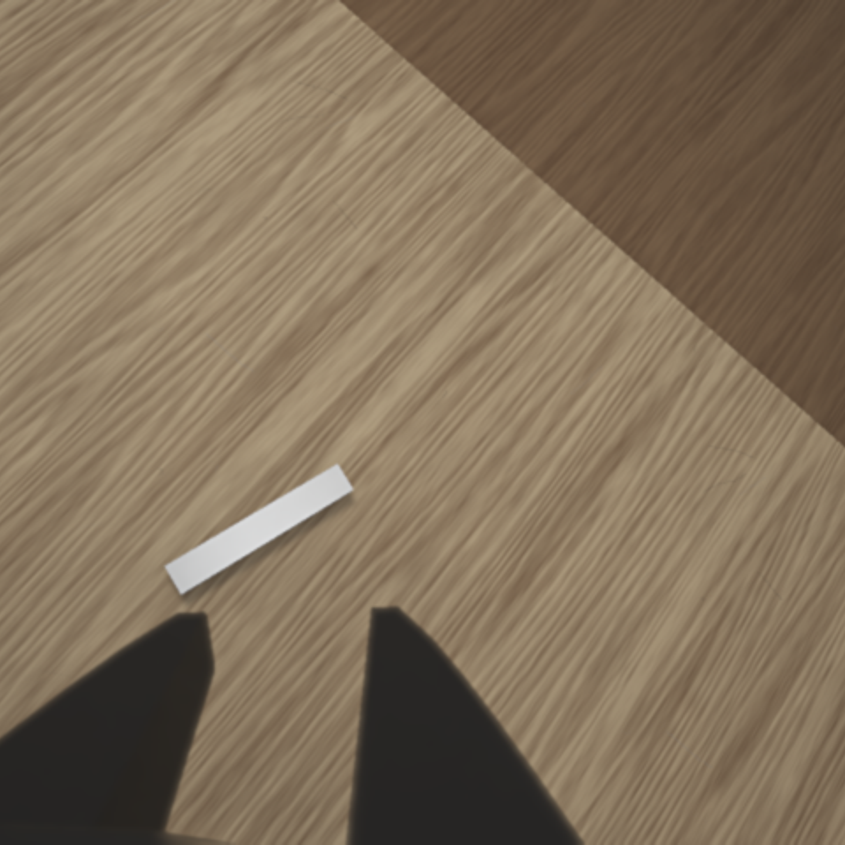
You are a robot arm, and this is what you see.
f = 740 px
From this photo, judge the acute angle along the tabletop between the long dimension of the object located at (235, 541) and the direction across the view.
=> 33 degrees
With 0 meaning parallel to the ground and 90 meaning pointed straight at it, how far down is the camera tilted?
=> 72 degrees
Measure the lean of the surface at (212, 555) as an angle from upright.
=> 90 degrees
